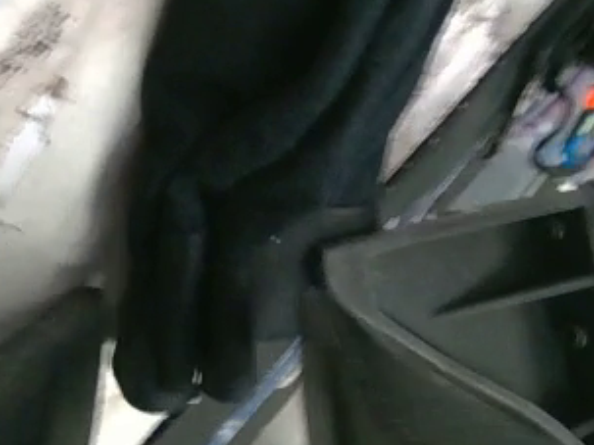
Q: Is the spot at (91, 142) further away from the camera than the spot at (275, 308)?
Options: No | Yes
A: No
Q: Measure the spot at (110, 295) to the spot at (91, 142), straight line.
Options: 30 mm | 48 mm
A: 48 mm
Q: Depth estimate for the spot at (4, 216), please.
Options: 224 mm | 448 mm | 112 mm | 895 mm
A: 112 mm
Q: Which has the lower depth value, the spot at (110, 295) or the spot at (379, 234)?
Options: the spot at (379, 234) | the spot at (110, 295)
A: the spot at (110, 295)
